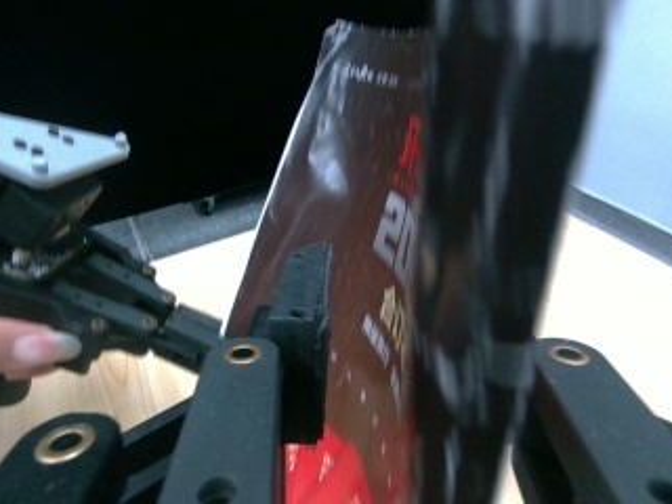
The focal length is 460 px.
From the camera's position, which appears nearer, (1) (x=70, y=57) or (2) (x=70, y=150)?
(2) (x=70, y=150)

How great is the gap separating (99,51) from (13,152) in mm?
1120

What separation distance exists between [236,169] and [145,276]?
1317 millimetres

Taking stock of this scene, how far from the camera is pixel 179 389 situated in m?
0.333

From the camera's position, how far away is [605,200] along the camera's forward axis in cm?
152.5

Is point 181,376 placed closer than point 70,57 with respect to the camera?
Yes

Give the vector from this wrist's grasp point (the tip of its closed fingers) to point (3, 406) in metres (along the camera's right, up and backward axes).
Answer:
(-0.196, -0.080, -0.142)

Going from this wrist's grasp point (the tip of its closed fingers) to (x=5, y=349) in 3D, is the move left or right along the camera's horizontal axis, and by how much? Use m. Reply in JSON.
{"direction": "left", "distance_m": 0.146}

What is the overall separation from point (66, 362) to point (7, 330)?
0.089 feet

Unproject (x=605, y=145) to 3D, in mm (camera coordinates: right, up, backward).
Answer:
(875, 344, -1459)

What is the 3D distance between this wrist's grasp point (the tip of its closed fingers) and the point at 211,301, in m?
0.319

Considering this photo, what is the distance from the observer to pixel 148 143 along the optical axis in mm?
1309

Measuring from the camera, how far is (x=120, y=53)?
3.747 ft

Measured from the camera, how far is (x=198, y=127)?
136.2 centimetres

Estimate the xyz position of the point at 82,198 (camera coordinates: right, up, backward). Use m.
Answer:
(-0.119, 0.025, -0.215)

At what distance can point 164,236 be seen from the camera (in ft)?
4.971

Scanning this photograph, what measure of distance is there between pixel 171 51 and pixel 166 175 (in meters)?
0.363

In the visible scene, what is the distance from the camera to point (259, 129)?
1.478 metres

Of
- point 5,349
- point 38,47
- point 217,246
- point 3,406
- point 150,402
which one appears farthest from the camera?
point 38,47

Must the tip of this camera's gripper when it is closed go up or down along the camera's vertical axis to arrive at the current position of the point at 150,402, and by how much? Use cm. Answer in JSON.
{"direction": "down", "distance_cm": 10.1}

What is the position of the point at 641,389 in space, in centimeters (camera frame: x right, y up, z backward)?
(21.5, -9.7, -31.5)

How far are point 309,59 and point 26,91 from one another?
0.771 m

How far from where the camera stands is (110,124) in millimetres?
1223

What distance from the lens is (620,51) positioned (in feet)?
4.360

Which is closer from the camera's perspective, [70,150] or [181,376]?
[70,150]

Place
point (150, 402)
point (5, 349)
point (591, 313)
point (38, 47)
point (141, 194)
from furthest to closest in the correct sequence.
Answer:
point (141, 194) > point (38, 47) > point (591, 313) > point (150, 402) > point (5, 349)

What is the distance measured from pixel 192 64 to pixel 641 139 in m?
1.336
